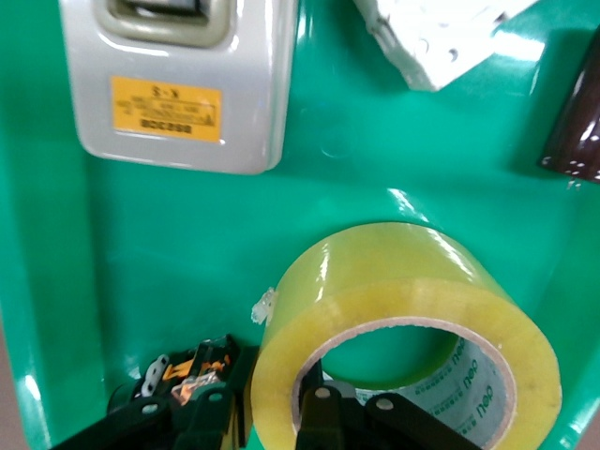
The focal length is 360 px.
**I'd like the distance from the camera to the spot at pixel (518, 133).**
Looking through the camera, the spot at pixel (518, 133) is about 0.144 m away.

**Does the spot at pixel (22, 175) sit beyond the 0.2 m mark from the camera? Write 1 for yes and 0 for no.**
0

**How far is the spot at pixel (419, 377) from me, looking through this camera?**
The estimated depth of the spot at pixel (419, 377) from the camera is 0.190 m.

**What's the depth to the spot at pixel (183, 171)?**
The spot at pixel (183, 171) has a depth from the camera of 0.156 m.

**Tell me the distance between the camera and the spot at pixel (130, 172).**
From where the picture was taken, the spot at pixel (130, 172) is about 0.158 m away.

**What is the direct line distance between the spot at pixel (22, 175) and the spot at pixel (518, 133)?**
The actual distance between the spot at pixel (22, 175) and the spot at pixel (518, 133) is close to 0.193 m.

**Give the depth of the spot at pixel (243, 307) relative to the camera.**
The depth of the spot at pixel (243, 307) is 0.181 m.

